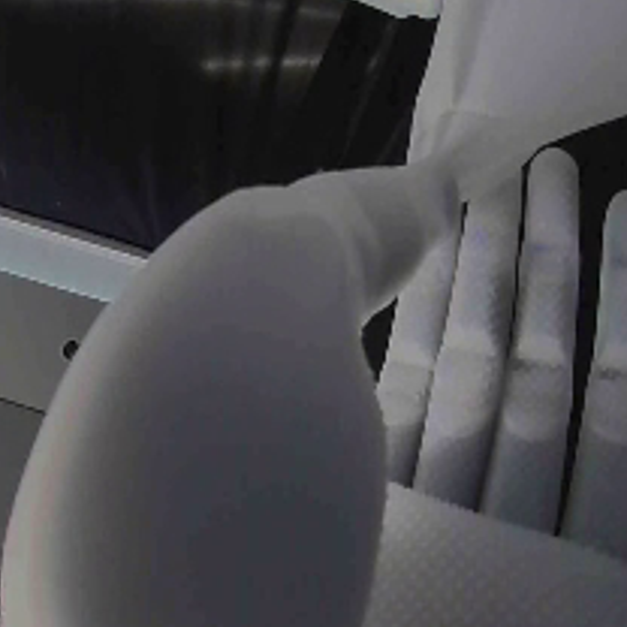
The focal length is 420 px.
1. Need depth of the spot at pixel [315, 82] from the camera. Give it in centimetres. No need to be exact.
123 centimetres
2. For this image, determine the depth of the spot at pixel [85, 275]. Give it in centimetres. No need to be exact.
145 centimetres
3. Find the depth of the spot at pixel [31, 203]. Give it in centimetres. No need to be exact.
144 centimetres
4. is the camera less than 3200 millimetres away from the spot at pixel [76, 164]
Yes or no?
yes
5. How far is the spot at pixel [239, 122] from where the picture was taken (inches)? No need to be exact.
51 inches
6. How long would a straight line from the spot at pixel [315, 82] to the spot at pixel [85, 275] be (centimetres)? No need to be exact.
102 centimetres
